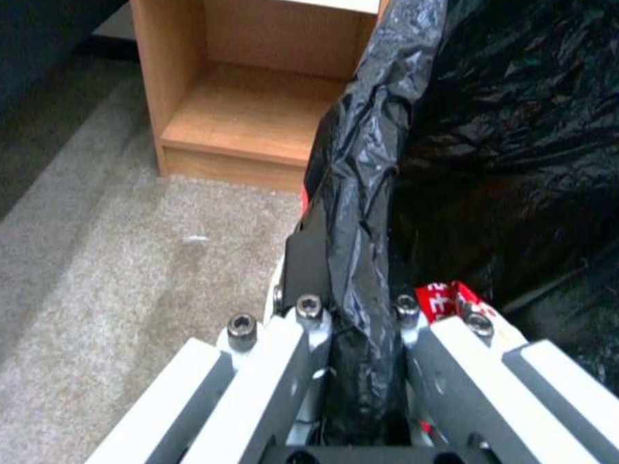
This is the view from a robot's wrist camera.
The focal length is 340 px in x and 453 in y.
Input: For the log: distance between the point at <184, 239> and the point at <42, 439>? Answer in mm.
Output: Best guess: 280 mm.
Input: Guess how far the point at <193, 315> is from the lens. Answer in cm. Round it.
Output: Around 50 cm.
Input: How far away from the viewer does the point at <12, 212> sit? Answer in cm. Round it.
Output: It's about 58 cm away.
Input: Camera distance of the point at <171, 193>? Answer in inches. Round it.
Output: About 25 in from the camera.
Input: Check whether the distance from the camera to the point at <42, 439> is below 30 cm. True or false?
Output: false
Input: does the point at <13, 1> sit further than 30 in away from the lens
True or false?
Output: false
